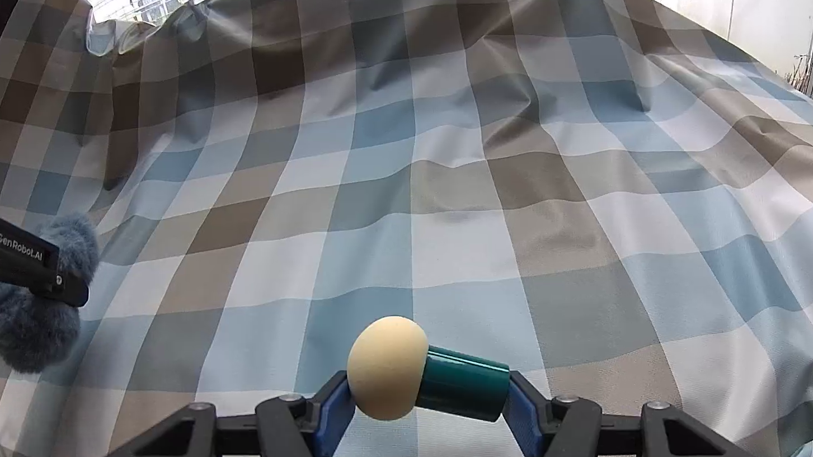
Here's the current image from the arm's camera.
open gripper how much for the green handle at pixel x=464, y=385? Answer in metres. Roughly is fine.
0.03 metres
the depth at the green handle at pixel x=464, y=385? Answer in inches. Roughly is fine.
5 inches
